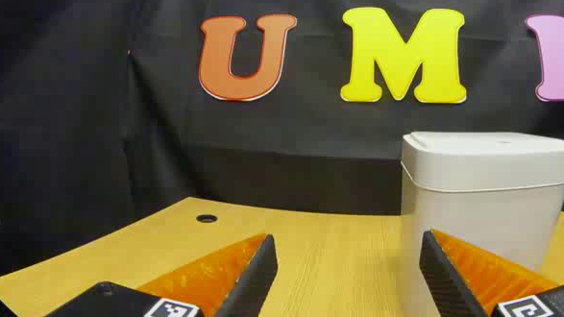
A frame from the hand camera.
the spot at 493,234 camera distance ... 24 cm
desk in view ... Yes
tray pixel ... Not in the image
